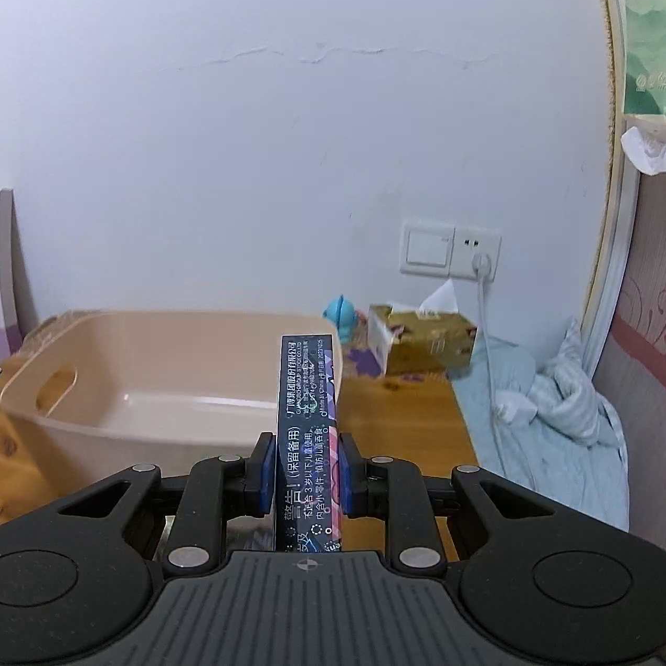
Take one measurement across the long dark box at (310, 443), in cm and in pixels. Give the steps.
True size ~ 2.0 cm
Edges: (277, 443), (336, 443)
Size in the image = 336 - 277 = 59 px
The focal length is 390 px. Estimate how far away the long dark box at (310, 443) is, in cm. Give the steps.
Depth = focal length * true size / size in the image = 390 * 2.0 / 59 = 13.2 cm
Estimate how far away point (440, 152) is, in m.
0.54
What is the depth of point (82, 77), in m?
0.49
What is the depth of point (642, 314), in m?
0.49
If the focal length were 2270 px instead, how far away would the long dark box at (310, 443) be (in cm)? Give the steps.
Depth = focal length * true size / size in the image = 2270 * 2.0 / 59 = 76.9 cm
